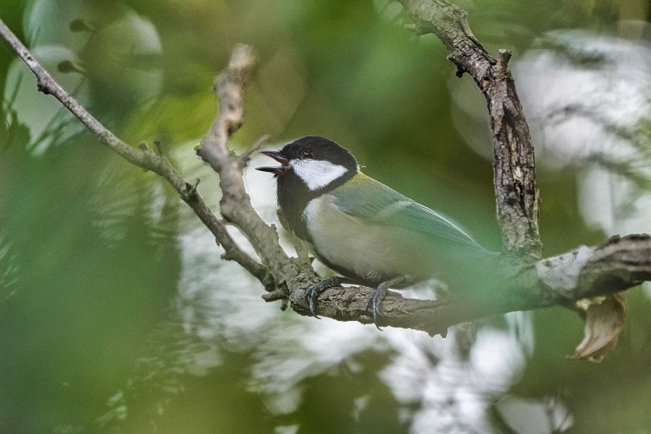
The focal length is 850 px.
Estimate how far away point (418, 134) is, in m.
0.337
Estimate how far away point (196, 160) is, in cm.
36.1
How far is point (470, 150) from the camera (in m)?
0.357
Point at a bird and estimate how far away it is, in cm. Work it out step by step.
Position in the image: (363, 224)
Opposite edges: (260, 151), (457, 278)
Size in pixels = √((457 - 260)² + (278 - 151)²) = 234 px
Physical size ≈ 9.2 cm
Distance from the camera = focal length · physical size / size in pixels = 850 · 9.2 / 234 = 33.4 cm
